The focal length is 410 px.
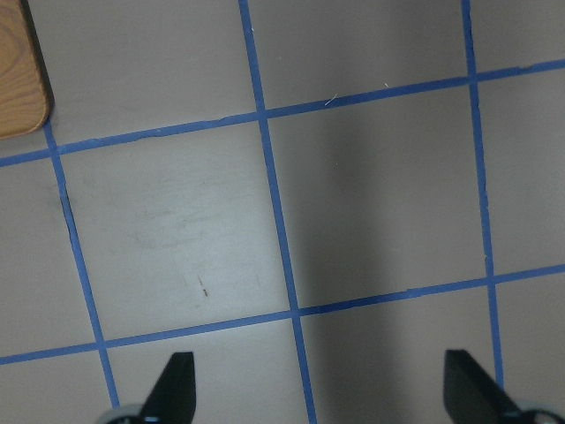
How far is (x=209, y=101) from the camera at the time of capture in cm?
45.7

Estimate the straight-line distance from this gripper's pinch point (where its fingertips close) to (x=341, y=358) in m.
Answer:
0.371

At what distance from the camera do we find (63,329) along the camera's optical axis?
0.495 metres

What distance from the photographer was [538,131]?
1.532 ft

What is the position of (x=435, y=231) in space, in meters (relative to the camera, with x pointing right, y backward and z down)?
(0.177, -0.483, 0.024)

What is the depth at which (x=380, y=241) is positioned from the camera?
484 millimetres

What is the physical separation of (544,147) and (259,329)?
0.397 meters

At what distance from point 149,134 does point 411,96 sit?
29.9 centimetres

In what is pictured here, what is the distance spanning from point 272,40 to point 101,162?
237 millimetres

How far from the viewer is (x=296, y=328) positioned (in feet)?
1.636

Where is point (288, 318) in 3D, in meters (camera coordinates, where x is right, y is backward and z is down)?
(0.002, -0.497, 0.130)

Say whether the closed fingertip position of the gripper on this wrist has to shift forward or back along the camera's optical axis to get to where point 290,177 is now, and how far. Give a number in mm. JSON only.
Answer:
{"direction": "forward", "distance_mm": 311}

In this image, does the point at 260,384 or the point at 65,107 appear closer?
the point at 65,107

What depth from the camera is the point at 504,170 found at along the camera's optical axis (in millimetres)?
473

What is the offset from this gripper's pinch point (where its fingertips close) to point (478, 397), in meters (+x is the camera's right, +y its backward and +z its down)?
(0.044, 0.041, -0.004)

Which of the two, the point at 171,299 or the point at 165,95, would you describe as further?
the point at 171,299

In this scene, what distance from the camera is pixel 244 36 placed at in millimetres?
448

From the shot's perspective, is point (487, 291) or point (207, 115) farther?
point (487, 291)

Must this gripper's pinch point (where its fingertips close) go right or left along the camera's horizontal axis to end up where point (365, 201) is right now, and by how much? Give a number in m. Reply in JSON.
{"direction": "right", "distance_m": 0.080}

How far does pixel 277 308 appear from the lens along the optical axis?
49.5 centimetres

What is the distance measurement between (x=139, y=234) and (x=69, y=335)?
15.5cm

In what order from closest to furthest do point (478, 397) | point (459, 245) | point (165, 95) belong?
point (478, 397)
point (165, 95)
point (459, 245)

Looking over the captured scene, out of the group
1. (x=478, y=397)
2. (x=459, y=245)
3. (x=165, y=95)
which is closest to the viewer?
(x=478, y=397)

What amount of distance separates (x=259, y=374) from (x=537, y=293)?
13.97 inches

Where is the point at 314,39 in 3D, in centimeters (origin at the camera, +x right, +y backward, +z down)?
(3.1, -44.9, -18.9)

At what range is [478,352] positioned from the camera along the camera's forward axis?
1.663ft

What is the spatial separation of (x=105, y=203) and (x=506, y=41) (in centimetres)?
48.9
